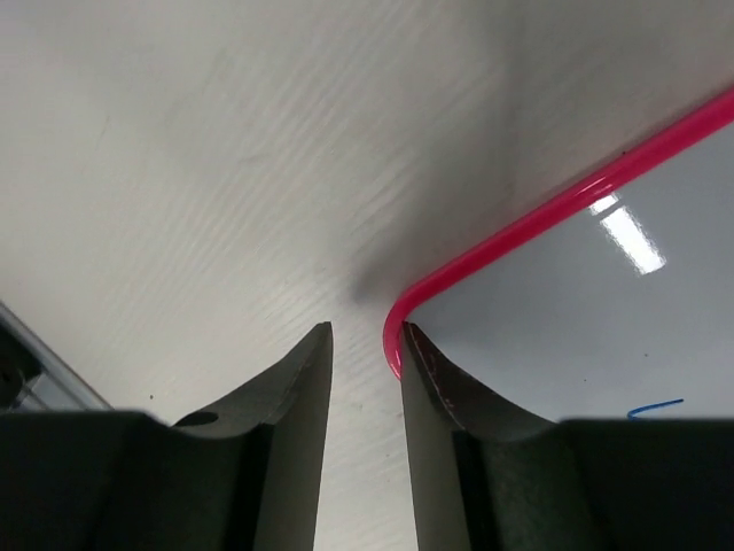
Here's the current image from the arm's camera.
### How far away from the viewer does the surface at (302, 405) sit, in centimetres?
Maybe 8.8 centimetres.

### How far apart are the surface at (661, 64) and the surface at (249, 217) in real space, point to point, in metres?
They're about 0.126 metres apart.

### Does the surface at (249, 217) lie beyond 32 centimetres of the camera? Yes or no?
No

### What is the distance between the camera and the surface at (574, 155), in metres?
0.117 metres, roughly.

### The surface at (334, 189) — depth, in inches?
5.6 inches from the camera.

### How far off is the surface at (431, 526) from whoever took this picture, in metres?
Maybe 0.078 metres.

